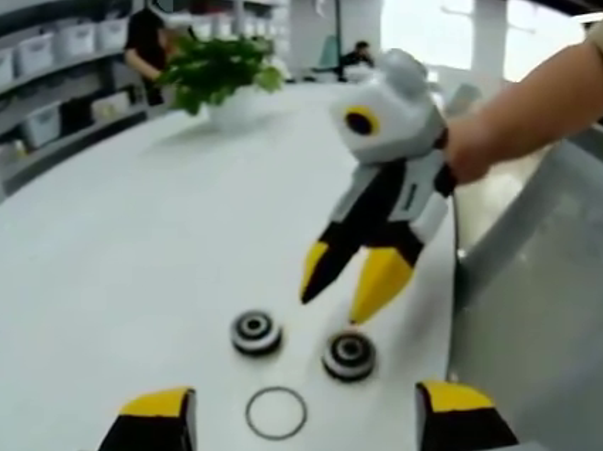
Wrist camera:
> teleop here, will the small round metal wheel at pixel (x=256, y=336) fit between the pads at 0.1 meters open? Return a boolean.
True
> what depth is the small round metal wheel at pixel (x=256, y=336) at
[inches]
Looks like 9.1 inches.
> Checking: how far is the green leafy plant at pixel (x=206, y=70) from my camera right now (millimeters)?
654 millimeters or so.
